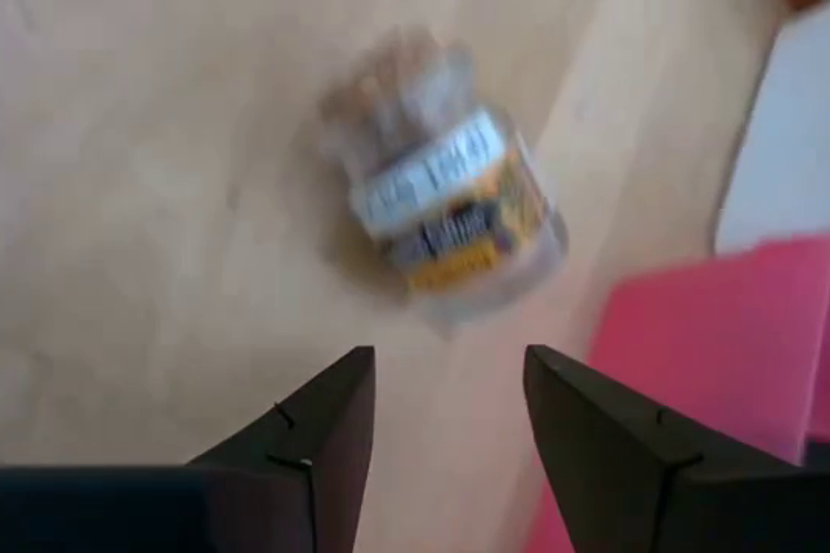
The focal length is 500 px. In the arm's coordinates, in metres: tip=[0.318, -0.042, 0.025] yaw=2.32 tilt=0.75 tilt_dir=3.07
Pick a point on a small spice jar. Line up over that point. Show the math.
Small spice jar: pixel (461, 221)
Going straight down, the gripper lands at: (376, 358)
Gap right in the image: about -0.003 m
Gap up in the image: about 0.030 m
Image right, in the arm's axes = (cos(yaw), sin(yaw)) = (cos(2.32), sin(2.32)) = (-0.681, 0.732)
Image up, in the arm's axes = (-sin(yaw), cos(yaw)) = (-0.732, -0.681)
Move = gap right * image right + gap up * image up = -0.003 * (-0.681, 0.732) + 0.030 * (-0.732, -0.681) = (-0.020, -0.023) m
New position = tip + move = (0.318, -0.042) + (-0.020, -0.023) = (0.298, -0.065) m
Distance to move = sqrt((-0.020)^2 + (-0.023)^2) = 0.030 m
Already lined up (within 0.02 m)? 0.030 >= 0.02, so no
